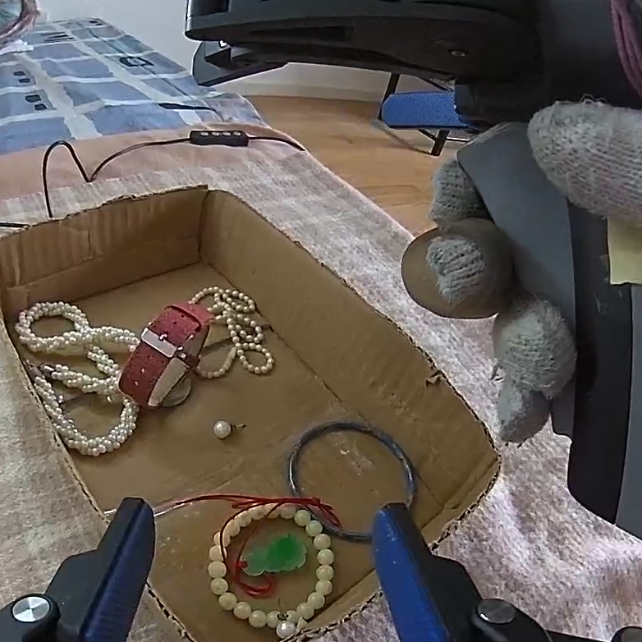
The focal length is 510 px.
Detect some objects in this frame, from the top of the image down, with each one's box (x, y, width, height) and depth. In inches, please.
- pearl necklace: [190, 287, 84, 92]; 13.0 in
- pearl necklace: [16, 302, 124, 154]; 10.9 in
- red wristwatch: [119, 304, 95, 104]; 9.2 in
- pearl necklace: [208, 503, 127, 137]; 7.9 in

